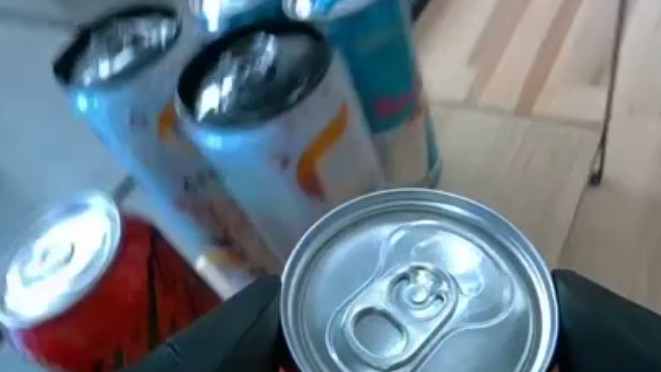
Prompt: Of the two, the red canned beverage @ (416, 316) and pixel (479, 168), which is closest to the camera?
Response: Of the red canned beverage @ (416, 316) and pixel (479, 168), nearest the camera position is the red canned beverage @ (416, 316).

Prompt: I'd like the distance from the camera to pixel (176, 134).
Response: The depth at pixel (176, 134) is 22 centimeters.

Prompt: What's farther from the viewpoint: pixel (380, 300) or pixel (132, 216)?
Response: Looking at pixel (380, 300) and pixel (132, 216), the one further back is pixel (132, 216).

Prompt: Estimate the distance between the camera and pixel (354, 78).
Response: Along the camera's viewing axis, pixel (354, 78) is 24 centimeters out.

